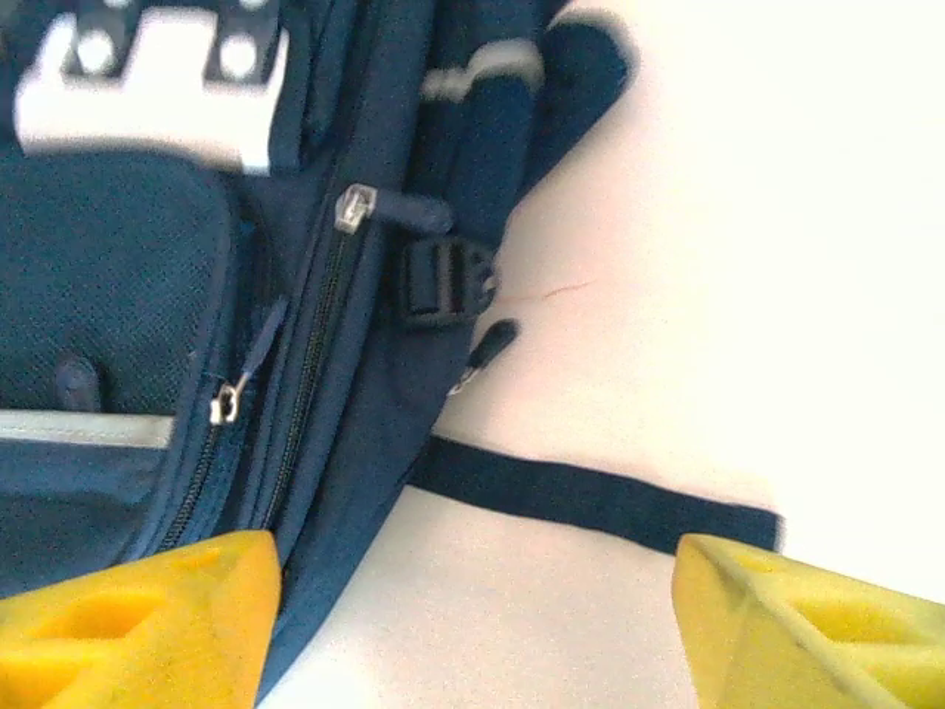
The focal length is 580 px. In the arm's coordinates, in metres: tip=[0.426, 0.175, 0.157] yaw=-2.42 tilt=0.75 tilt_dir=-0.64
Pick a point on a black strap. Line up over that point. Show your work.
Black strap: pixel (591, 502)
Where the gripper would land: (545, 532)
Gap right in the picture ~ 0.019 m
Gap up in the picture ~ 0.011 m
Picture right, in the arm's axes = (cos(yaw), sin(yaw)) = (cos(-2.42), sin(-2.42)) = (-0.751, -0.661)
Picture up, in the arm's axes = (-sin(yaw), cos(yaw)) = (0.661, -0.751)
Move = gap right * picture right + gap up * picture up = 0.019 * (-0.751, -0.661) + 0.011 * (0.661, -0.751) = (-0.007, -0.021) m
Goal = tip + move = (0.426, 0.175) + (-0.007, -0.021) = (0.419, 0.154) m
Length of the move = sqrt((-0.007)**2 + (-0.021)**2) = 0.022 m
Lined up before the move (within 0.02 m)? 0.022 >= 0.02, so no
